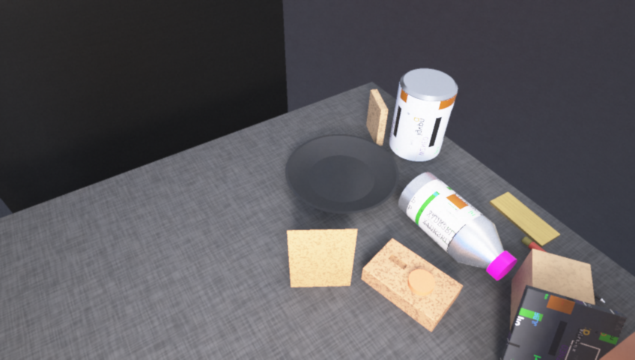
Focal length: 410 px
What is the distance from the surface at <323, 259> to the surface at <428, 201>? About 0.142 m
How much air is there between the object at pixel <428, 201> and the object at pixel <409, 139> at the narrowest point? About 0.064 m
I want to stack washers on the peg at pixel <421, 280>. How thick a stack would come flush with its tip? About 0.006 m
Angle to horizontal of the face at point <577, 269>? About 0 degrees
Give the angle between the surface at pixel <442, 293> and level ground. About 0 degrees
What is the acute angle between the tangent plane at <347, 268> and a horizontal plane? About 90 degrees
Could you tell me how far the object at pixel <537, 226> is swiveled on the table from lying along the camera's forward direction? About 31 degrees
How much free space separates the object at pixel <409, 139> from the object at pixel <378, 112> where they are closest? About 0.010 m
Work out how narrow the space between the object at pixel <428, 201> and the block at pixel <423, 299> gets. About 0.025 m
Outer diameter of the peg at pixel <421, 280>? About 0.027 m
